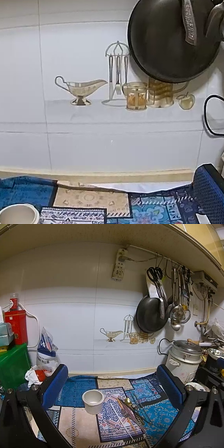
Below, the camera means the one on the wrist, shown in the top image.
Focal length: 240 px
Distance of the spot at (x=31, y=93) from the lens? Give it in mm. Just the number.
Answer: 623
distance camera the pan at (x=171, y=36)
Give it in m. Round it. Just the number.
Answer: 0.51
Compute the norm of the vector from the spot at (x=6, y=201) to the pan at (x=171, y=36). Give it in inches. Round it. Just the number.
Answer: 24
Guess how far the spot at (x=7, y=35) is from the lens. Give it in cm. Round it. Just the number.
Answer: 57
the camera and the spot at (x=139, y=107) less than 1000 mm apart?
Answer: Yes
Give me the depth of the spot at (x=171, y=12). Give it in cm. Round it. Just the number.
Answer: 48
